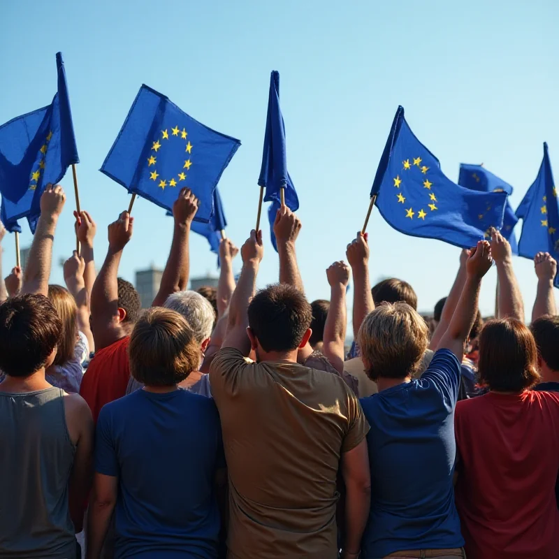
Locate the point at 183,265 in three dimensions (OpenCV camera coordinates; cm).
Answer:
(-76, -11, 543)

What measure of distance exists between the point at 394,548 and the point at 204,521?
100cm

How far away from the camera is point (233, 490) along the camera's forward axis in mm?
3641

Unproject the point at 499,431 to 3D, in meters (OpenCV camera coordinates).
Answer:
(1.25, 0.87, 3.93)

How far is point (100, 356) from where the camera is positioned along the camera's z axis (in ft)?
14.4

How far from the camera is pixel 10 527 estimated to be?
11.2 feet

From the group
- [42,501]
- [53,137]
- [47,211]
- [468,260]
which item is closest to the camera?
[42,501]

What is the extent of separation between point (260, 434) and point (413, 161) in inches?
160

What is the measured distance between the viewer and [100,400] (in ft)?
13.8

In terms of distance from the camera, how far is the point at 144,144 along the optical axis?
6.65 m

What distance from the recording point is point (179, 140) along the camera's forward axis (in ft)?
22.1

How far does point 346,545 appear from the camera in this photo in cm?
373

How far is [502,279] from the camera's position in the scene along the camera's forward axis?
5.82m

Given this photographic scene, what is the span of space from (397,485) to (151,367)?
4.78 ft

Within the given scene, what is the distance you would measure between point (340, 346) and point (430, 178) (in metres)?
2.71

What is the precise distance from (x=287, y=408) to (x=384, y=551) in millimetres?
932

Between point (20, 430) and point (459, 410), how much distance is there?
2.45 meters

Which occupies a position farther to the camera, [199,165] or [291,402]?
[199,165]

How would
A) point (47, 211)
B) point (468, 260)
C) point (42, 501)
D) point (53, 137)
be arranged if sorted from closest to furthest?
point (42, 501) < point (468, 260) < point (47, 211) < point (53, 137)

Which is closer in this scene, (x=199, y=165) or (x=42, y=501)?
(x=42, y=501)

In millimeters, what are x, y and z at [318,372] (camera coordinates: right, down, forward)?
(209, 489, 3635)

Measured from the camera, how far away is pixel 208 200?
6641 mm

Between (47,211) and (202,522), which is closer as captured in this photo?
(202,522)
